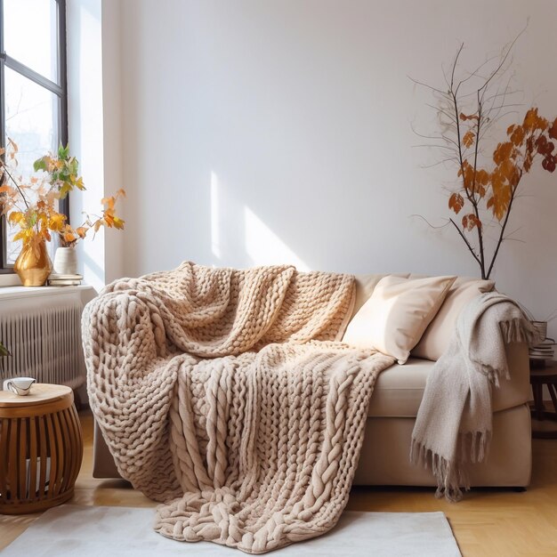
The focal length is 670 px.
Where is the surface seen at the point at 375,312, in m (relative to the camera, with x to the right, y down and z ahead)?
(0.42, 0.15, 2.88)

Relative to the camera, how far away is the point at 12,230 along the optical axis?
3373mm

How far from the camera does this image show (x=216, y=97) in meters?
3.81

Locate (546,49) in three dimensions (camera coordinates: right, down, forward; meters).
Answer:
(1.45, -1.24, 3.60)

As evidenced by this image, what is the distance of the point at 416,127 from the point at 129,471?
240cm

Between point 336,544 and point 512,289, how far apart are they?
217 cm

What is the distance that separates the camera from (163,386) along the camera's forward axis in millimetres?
2354

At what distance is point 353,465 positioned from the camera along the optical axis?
226cm

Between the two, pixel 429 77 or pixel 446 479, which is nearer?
pixel 446 479

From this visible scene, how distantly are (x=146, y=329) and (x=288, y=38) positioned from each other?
2033 millimetres

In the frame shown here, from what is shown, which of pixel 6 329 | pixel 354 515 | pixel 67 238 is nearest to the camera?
pixel 354 515

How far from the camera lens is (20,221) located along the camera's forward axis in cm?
317

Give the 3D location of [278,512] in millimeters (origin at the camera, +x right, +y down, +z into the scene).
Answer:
(-1, 746, 2127)

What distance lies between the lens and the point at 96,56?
3727 millimetres

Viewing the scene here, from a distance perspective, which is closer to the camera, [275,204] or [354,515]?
[354,515]

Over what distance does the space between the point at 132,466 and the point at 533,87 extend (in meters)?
2.86

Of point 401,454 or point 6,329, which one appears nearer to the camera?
point 401,454

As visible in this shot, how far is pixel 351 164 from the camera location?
3715 mm

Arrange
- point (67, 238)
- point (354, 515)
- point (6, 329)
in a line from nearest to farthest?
1. point (354, 515)
2. point (6, 329)
3. point (67, 238)

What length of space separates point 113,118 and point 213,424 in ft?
7.18

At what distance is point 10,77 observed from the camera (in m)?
3.33

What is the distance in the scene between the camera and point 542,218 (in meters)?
3.63

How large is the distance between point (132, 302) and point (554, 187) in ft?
7.90
